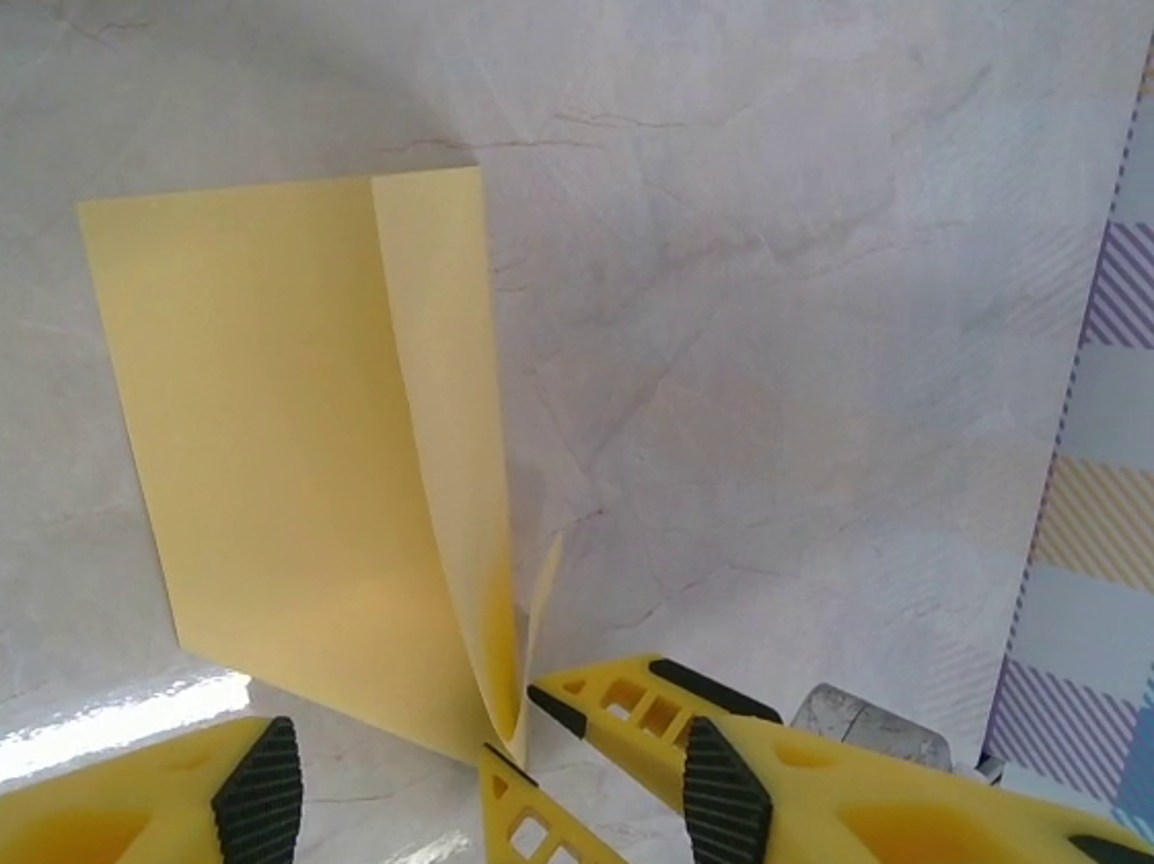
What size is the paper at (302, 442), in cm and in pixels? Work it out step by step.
Real size ≈ 12.6 cm
Edge pixels: (279, 186), (327, 704)
Size in pixels = sqrt((327 - 279)^2 + (704 - 186)^2) = 520 px
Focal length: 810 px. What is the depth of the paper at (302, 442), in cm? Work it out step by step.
Depth = focal length * real size / size in pixels = 810 * 12.6 / 520 = 19.6 cm
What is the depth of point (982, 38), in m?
0.359
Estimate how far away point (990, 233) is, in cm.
41.3
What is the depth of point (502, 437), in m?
0.225
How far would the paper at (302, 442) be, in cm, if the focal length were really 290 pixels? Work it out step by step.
Depth = focal length * real size / size in pixels = 290 * 12.6 / 520 = 7.0 cm
